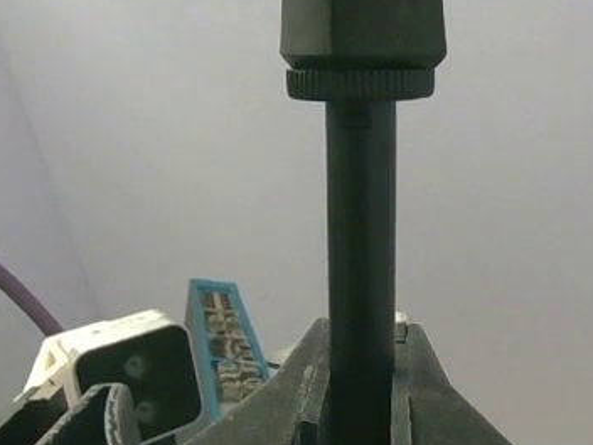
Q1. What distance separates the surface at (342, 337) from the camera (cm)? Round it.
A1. Seen from the camera, the surface at (342, 337) lies at a depth of 11 cm.

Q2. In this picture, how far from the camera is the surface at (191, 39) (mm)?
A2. The range from the camera to the surface at (191, 39) is 844 mm.

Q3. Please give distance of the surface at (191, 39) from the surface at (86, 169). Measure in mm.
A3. Straight-line distance, the surface at (191, 39) to the surface at (86, 169): 268 mm.

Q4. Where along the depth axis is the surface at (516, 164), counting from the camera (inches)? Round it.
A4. The surface at (516, 164) appears at a camera distance of 26 in.

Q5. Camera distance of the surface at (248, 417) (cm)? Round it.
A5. From the viewpoint of this photo, the surface at (248, 417) is 9 cm away.

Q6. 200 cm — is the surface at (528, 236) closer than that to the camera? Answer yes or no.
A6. yes

